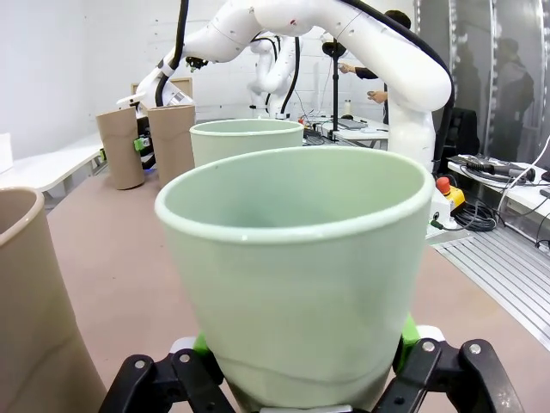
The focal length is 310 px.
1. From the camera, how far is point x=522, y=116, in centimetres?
204.5cm
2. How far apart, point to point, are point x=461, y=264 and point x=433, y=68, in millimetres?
398mm
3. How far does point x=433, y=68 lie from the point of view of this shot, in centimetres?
48.9cm
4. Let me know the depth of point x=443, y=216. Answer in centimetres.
68.1cm
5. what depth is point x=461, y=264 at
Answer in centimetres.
56.6cm
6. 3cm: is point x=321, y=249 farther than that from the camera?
yes
